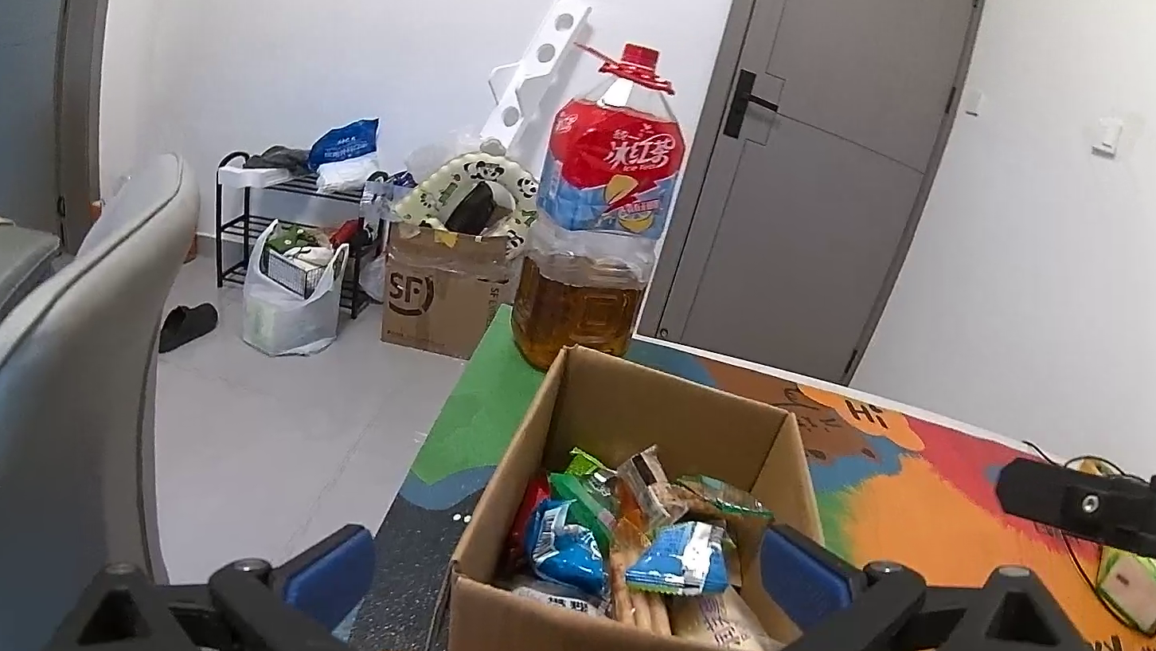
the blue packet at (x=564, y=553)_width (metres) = 0.03
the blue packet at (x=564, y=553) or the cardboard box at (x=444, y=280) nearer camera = blue packet
